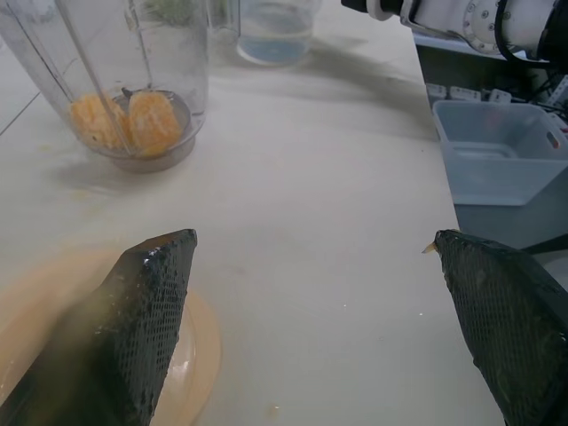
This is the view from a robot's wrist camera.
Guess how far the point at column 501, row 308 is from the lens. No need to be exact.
3in

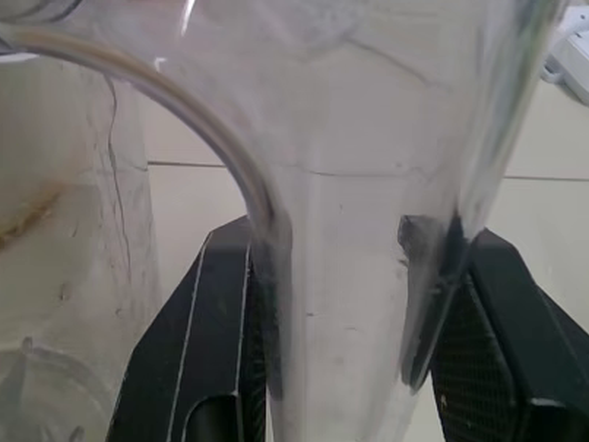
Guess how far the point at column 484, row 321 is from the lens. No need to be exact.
3in

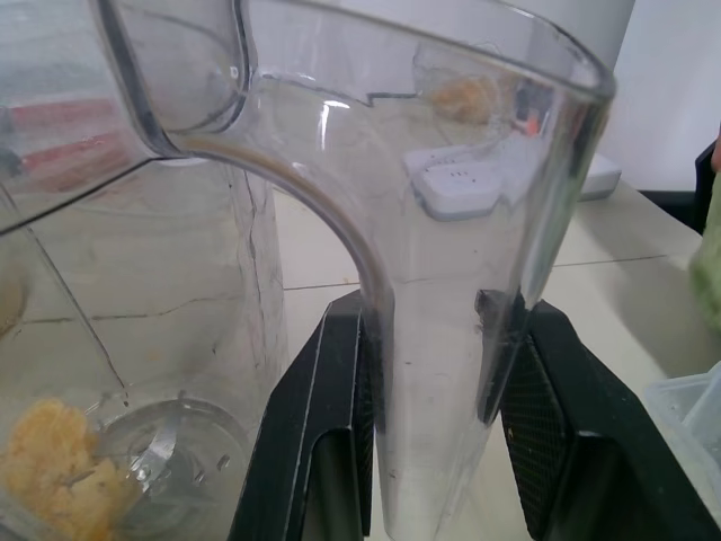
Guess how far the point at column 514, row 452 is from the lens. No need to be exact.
3in

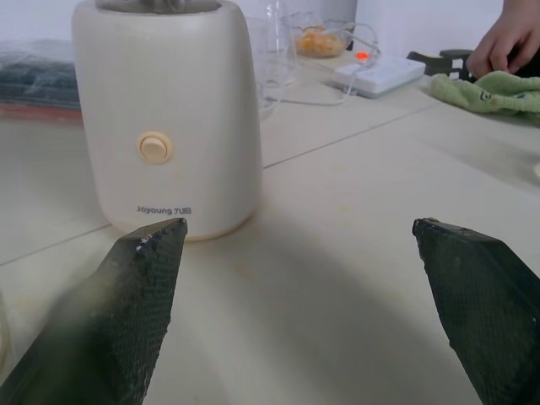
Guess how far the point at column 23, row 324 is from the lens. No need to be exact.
8in

